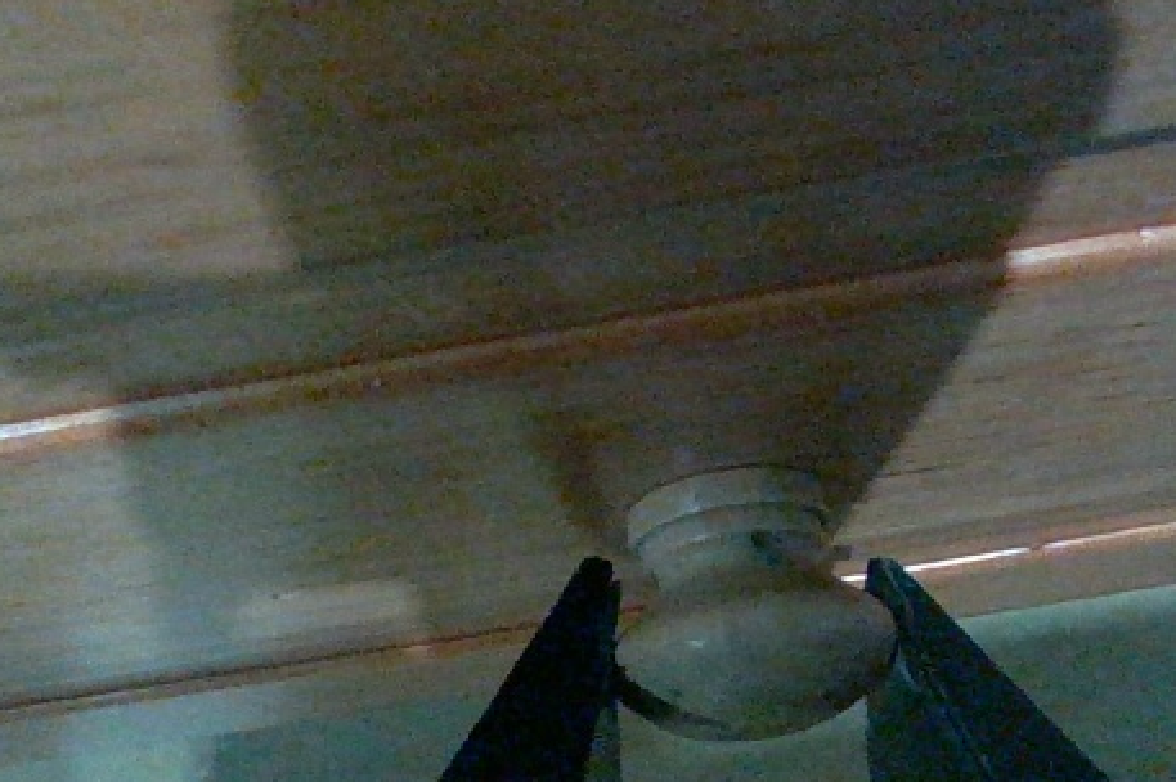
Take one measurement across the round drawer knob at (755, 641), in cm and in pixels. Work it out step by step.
True span ~ 2.3 cm
Edge pixels: (691, 477), (790, 731)
Apparent span = sqrt((790 - 691)**2 + (731 - 477)**2) = 273 px
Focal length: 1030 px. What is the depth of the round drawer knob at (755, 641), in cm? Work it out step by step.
Depth = focal length * true span / apparent span = 1030 * 2.3 / 273 = 8.7 cm
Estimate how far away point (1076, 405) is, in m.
0.089
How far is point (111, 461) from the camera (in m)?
0.077
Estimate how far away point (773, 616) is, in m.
0.082
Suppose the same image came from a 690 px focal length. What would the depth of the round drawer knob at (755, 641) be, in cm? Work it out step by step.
Depth = focal length * true span / apparent span = 690 * 2.3 / 273 = 5.8 cm
